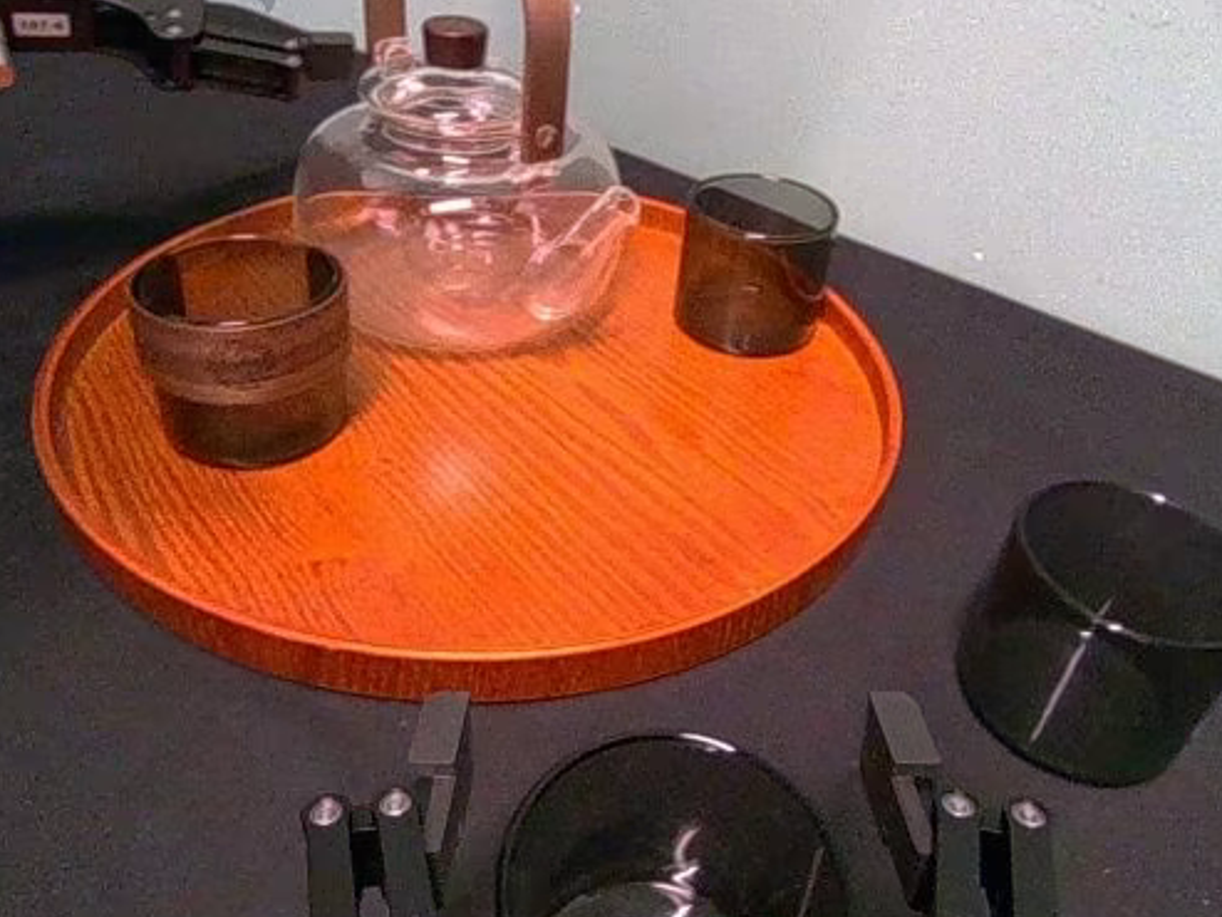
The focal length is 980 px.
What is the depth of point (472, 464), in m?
0.356
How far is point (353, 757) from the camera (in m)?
0.256
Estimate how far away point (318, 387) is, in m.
0.335
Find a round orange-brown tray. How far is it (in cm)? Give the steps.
Pixel: (593, 511)
Edge pixels: (62, 512), (902, 415)
Size in the image = √((902 - 62)² + (512 - 415)²) = 846 px
Physical size ≈ 29.3 cm
Distance = focal length · physical size / size in the image = 980 · 29.3 / 846 = 33.9 cm
